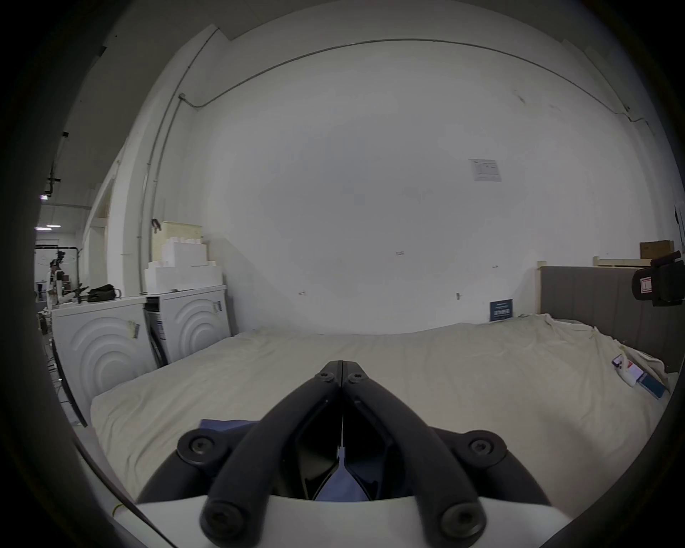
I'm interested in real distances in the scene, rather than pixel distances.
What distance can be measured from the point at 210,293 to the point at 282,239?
2.076 feet

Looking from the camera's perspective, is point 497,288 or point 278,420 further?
point 497,288

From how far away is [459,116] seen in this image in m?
1.006

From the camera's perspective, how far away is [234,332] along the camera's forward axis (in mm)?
1486

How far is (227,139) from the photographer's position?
1.459 metres

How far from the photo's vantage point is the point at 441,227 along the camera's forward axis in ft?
3.619

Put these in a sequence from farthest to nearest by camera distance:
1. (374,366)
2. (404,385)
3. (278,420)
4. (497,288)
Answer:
(497,288), (374,366), (404,385), (278,420)

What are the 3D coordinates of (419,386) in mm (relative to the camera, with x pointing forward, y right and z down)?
(545, 238, 350)

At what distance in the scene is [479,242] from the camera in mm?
1049

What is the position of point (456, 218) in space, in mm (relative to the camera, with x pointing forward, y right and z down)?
(1078, 692, -342)

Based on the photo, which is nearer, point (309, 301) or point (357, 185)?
point (357, 185)

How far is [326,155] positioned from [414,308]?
1168mm

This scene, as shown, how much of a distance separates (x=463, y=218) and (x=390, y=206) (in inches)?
18.30

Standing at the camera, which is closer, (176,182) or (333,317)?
(333,317)

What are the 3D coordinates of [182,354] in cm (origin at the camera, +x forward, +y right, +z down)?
(87.5, -94.0, 46.6)

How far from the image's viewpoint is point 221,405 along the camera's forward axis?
0.469 meters

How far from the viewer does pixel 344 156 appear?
1218 mm

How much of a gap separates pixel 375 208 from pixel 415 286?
0.534m

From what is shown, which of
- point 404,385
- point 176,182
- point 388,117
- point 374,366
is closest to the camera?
point 404,385

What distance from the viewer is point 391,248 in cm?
118.0

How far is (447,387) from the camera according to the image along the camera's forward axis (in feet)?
1.653

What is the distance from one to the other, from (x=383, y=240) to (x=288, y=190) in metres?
0.756

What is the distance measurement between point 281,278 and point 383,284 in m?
0.685
